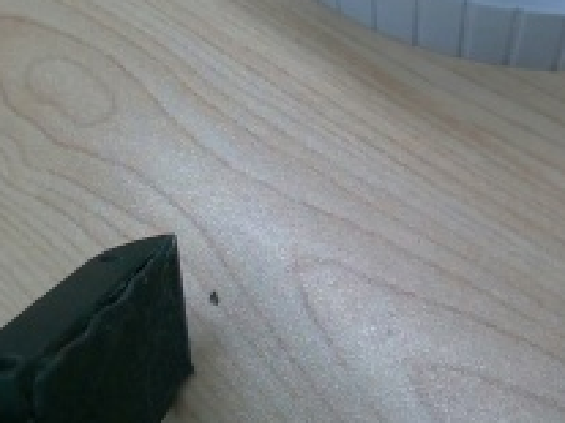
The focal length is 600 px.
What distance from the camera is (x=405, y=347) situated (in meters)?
0.096

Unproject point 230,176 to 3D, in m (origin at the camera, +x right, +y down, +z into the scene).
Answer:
(-0.009, -0.007, 0.119)

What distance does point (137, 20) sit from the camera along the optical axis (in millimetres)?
144

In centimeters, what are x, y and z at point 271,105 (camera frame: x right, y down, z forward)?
(-0.2, -2.2, 12.6)

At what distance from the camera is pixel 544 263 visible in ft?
0.324

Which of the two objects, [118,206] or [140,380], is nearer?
[140,380]

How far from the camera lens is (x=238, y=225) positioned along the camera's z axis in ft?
0.373

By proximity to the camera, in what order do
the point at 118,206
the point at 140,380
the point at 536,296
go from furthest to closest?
the point at 118,206
the point at 536,296
the point at 140,380

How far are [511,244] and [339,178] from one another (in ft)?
0.114

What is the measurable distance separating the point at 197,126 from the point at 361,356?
5.9 cm

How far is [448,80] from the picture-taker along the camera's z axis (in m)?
0.122

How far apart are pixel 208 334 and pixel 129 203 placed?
0.104 feet

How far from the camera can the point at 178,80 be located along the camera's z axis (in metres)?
0.133

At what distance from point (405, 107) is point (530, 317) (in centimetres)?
5.0

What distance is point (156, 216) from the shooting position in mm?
117

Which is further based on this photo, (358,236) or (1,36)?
(1,36)

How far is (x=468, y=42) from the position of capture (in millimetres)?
120

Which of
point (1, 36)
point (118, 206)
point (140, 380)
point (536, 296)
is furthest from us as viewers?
point (1, 36)

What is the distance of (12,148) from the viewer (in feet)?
0.431

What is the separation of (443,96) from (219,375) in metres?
0.069

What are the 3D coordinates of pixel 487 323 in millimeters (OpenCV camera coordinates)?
(34, 19, 96)

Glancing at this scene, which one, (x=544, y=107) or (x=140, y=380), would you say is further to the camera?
(x=544, y=107)

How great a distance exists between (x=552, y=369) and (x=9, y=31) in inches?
5.38
